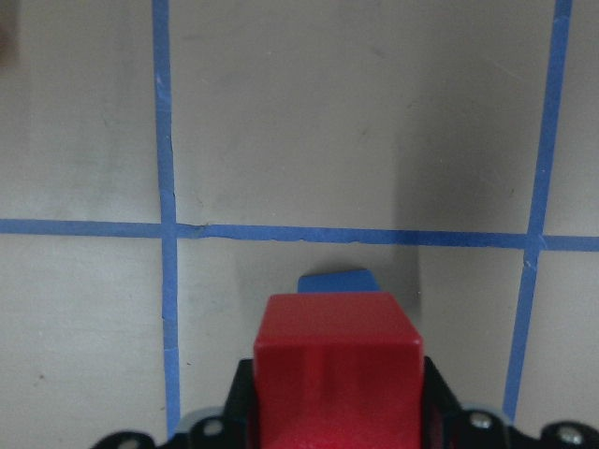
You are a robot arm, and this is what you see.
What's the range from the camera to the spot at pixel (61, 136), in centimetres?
27 cm

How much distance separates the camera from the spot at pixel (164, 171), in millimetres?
276 mm

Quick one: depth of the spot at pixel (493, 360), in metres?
0.30 m

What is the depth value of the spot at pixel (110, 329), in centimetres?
30 cm

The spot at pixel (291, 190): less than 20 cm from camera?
no

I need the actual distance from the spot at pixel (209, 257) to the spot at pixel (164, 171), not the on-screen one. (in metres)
0.06 m

